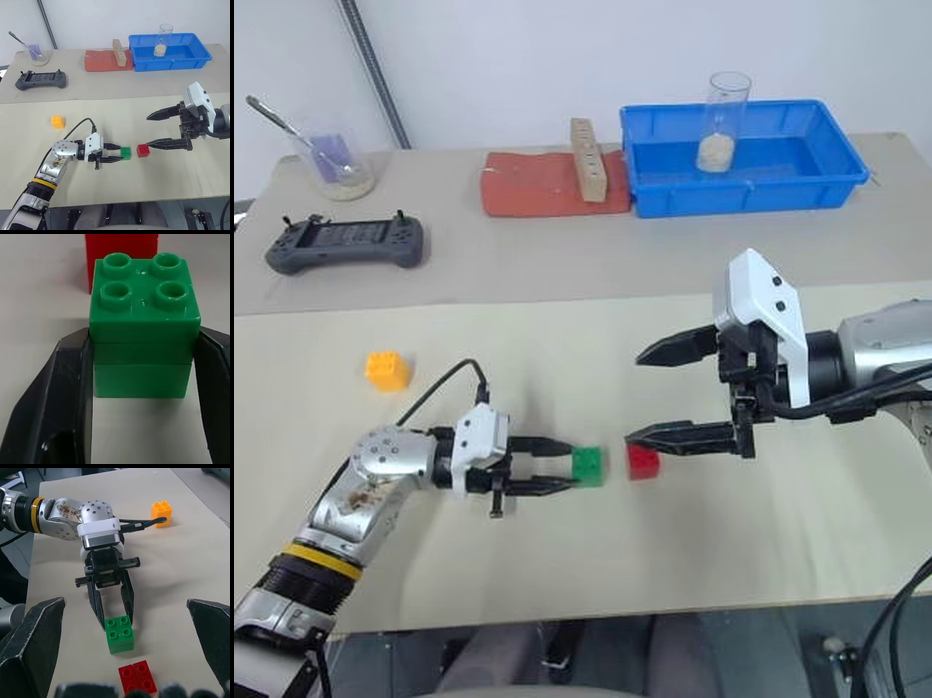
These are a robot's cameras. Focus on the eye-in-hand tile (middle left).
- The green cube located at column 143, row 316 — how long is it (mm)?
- 49 millimetres
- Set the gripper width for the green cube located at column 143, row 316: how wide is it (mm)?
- 31 millimetres
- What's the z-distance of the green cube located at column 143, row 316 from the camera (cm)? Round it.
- 9 centimetres
